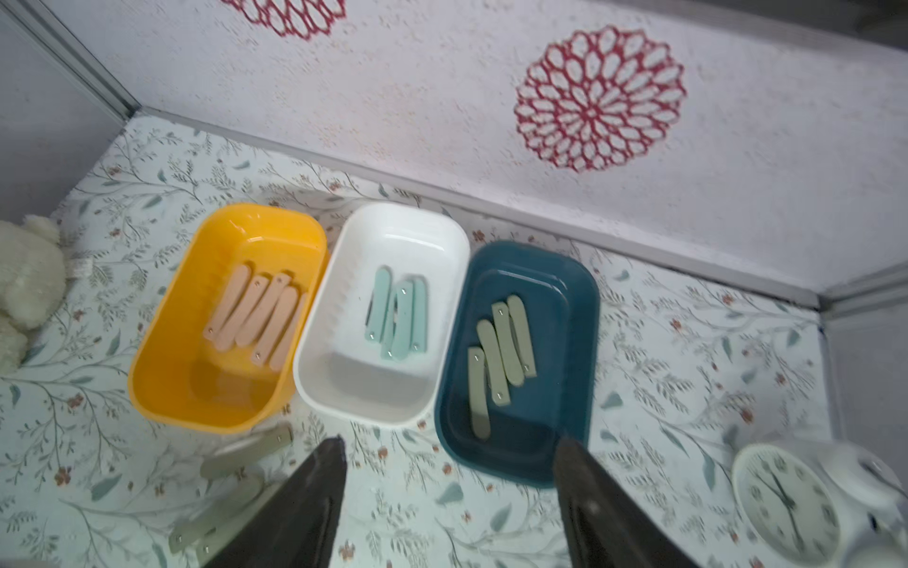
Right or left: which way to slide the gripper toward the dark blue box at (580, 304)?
Right.
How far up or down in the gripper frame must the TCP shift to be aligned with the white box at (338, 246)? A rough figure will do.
6 centimetres down.
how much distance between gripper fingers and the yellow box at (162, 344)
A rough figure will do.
Approximately 44 centimetres.
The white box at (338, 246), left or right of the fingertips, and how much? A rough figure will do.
14 centimetres to the left.
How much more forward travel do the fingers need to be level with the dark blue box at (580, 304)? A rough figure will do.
Approximately 30 centimetres.
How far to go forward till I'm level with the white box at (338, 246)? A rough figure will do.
Approximately 31 centimetres.
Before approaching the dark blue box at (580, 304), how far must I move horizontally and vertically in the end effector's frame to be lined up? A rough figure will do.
17 centimetres to the right / 13 centimetres down.
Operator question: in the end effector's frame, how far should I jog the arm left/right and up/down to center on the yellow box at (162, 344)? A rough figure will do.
34 centimetres to the left / 14 centimetres down.
